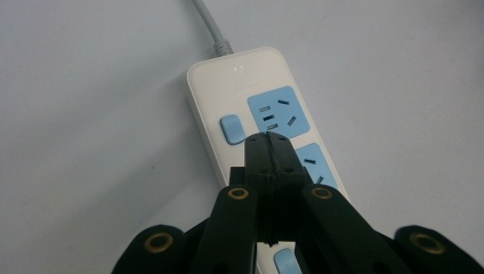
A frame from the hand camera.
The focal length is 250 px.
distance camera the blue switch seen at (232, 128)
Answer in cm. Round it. Roughly 15 cm
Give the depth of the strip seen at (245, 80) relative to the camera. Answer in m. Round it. Roughly 0.16 m
